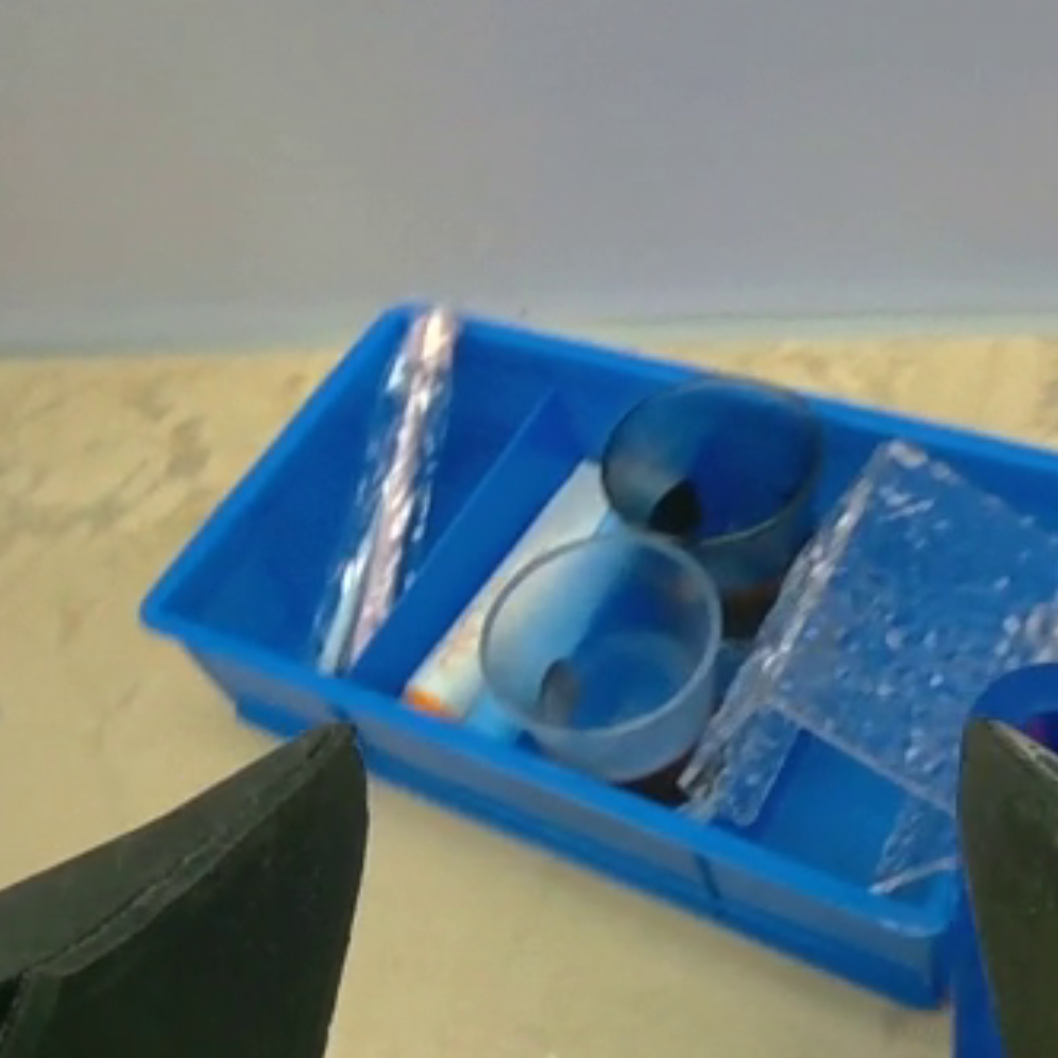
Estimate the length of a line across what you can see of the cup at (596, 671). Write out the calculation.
Actual span ≈ 8.6 cm
Endpoints: (563, 761), (646, 536)
Span in the image = √((646 − 563)² + (761 − 536)²) = 240 px
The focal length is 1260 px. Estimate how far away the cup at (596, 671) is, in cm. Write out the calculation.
Depth = focal length × actual span ÷ span in the image = 1260 × 8.6 ÷ 240 = 45.1 cm
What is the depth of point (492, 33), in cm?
58.6
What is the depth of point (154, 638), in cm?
61.3
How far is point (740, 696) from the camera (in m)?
0.394
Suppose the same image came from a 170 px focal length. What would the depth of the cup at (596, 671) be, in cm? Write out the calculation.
Depth = focal length × actual span ÷ span in the image = 170 × 8.6 ÷ 240 = 6.1 cm
